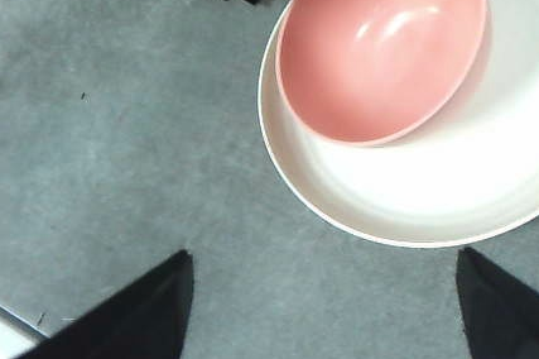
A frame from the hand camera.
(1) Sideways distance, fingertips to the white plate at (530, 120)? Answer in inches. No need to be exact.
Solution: 4 in to the right.
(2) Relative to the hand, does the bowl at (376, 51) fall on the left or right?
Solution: Confirmed: right.
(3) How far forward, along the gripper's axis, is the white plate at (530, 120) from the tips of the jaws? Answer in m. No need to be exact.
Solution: Close to 0.18 m.
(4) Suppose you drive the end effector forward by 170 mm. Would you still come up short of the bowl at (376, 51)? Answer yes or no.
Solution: Yes.
